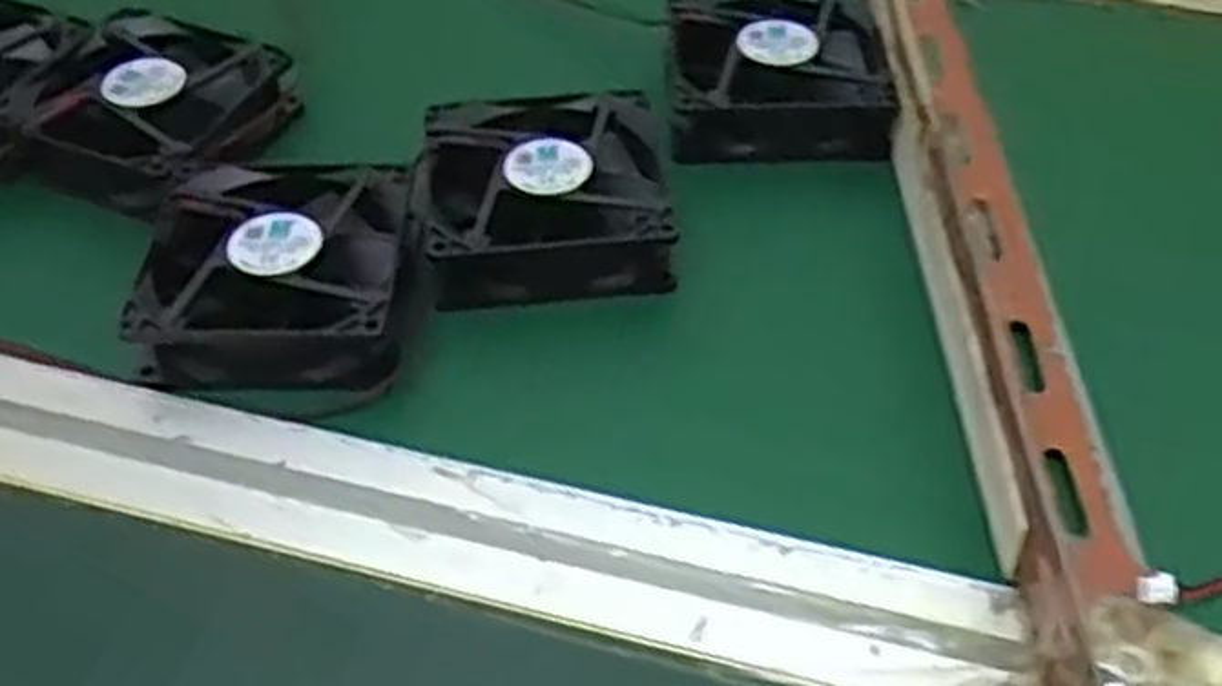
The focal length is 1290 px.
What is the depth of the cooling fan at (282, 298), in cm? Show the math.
Edges: (125, 300), (407, 298)
Actual size ≈ 9.1 cm
Size in pixels = sqrt((407 - 125)^2 + (300 - 298)^2) = 282 px
Distance = focal length * actual size / size in pixels = 1290 * 9.1 / 282 = 41.6 cm
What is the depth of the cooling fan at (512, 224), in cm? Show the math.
Edges: (414, 200), (669, 200)
Actual size ≈ 8.7 cm
Size in pixels = 669 - 414 = 255 px
Distance = focal length * actual size / size in pixels = 1290 * 8.7 / 255 = 44.0 cm
